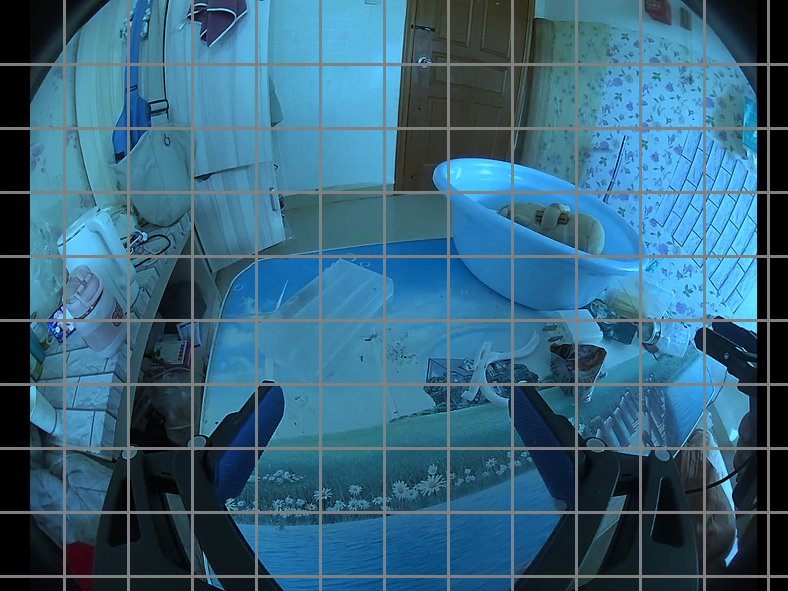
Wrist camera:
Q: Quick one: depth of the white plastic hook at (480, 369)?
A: 19.0 centimetres
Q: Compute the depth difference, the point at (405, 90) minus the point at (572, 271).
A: 104.6 centimetres
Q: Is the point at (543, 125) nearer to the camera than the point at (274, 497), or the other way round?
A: The point at (274, 497)
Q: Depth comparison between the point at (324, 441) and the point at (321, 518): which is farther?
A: The point at (324, 441)
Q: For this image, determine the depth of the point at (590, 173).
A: 121.8 centimetres
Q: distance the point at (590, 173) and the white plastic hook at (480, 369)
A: 171.0 centimetres
